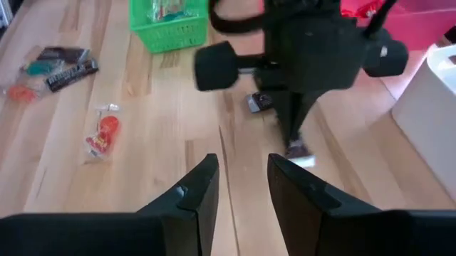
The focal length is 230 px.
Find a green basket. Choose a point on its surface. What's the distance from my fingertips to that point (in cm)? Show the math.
Where the fingertips would meet: pixel (249, 165), depth: about 10.9 cm
Green basket: pixel (181, 33), depth: about 33.5 cm
Forward = object depth - fingertip depth = 33.5 - 10.9 = 22.6 cm
Right of the fingertips: about -7.6 cm
Down from the fingertips: about -15.4 cm
Straight-line distance = sqrt(forward^2 + right^2 + down^2) = sqrt(22.6^2 + (-7.6)^2 + (-15.4)^2) = 28.4 cm
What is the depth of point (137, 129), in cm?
29.2
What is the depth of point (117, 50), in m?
0.374
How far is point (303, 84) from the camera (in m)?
0.160
